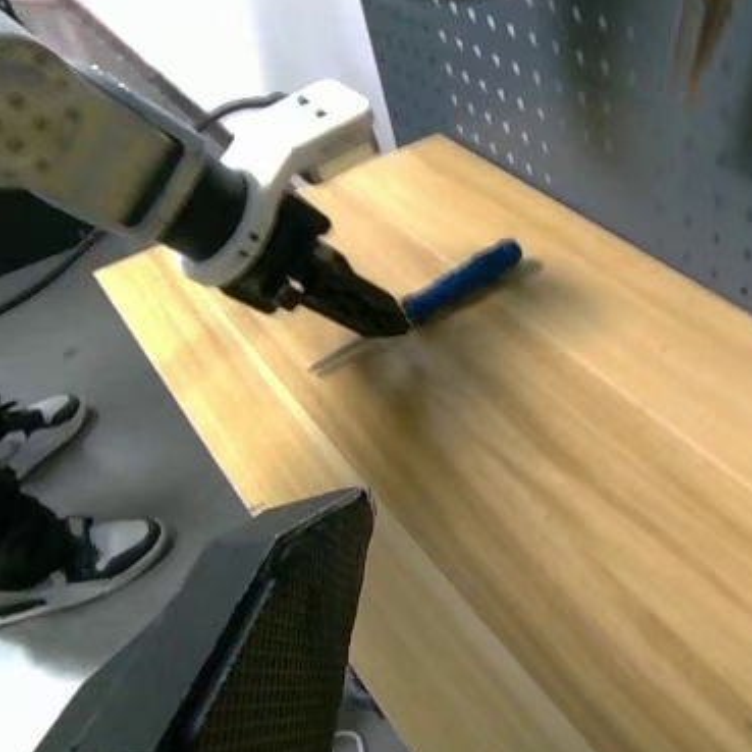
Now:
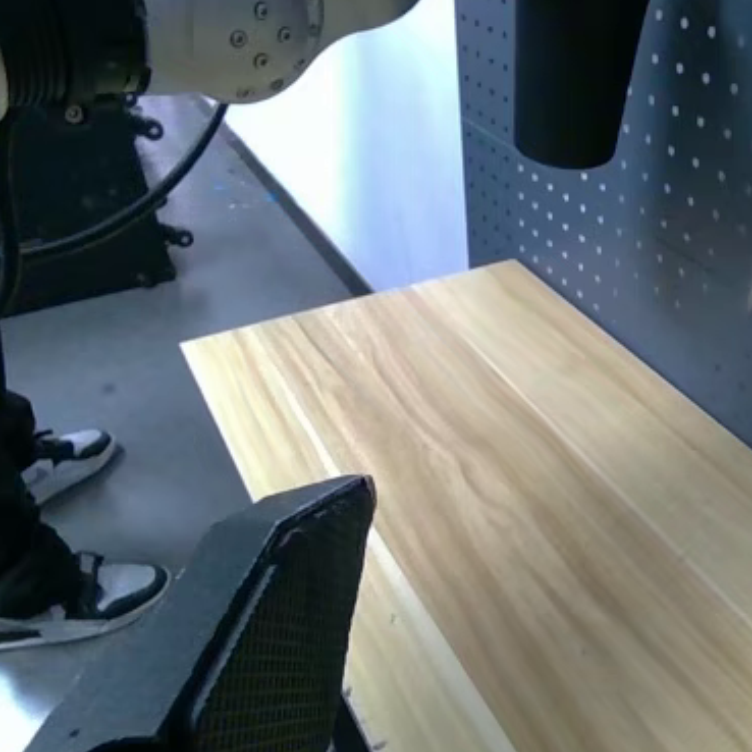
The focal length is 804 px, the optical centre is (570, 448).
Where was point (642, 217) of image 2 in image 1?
[557, 54]
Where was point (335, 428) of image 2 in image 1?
[267, 334]
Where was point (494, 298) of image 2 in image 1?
[423, 179]
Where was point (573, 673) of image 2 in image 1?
[538, 539]
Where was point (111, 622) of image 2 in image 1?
[113, 580]
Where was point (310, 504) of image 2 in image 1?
on the gripper
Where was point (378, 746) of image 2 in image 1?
hidden
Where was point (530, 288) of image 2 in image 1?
[460, 162]
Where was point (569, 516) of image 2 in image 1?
[520, 385]
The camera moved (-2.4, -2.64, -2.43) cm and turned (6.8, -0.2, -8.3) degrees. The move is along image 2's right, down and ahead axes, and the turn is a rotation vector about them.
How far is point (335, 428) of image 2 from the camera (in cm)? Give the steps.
In image 1: (267, 334)
Lens distortion: small
With the camera's turn undone = (267, 334) rotated by (-6.8, 0.2, 8.3) degrees = (287, 388)
Shift in x = 287 − 335 = -48 px
Pixels from centre = 287 − 570 = -283 px
Depth = (focal length × move right − pixels from centre × move ahead) ÷ shift = (804 × (-2.4) − (-283) × (-2.43)) ÷ (-48) = (-1929.6 − 687.69) ÷ (-48) = -2617.29 ÷ (-48) = 54.5 cm
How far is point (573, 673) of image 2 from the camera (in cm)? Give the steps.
In image 1: (538, 539)
Lens distortion: small
With the camera's turn undone = (538, 539) rotated by (-6.8, 0.2, 8.3) degrees = (520, 632)
Shift in x = 520 − 573 = -53 px
Pixels from centre = 520 − 570 = -50 px
Depth = (focal length × move right − pixels from centre × move ahead) ÷ shift = (804 × (-2.4) − (-50) × (-2.43)) ÷ (-53) = (-1929.6 − 121.5) ÷ (-53) = -2051.1 ÷ (-53) = 38.7 cm
